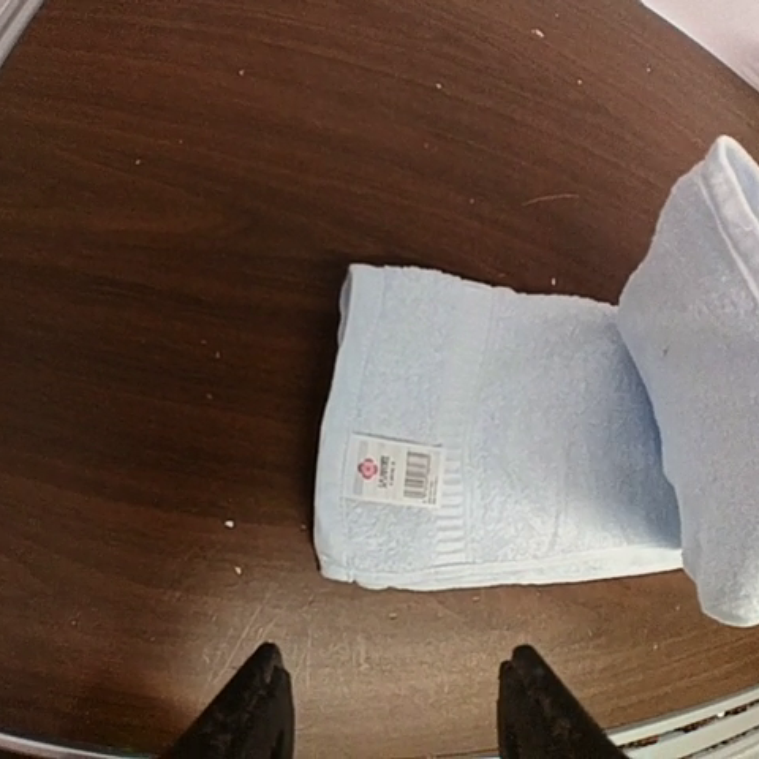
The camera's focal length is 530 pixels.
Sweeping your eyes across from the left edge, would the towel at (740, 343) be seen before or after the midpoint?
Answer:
After.
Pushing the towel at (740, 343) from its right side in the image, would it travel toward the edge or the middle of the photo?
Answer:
The middle.
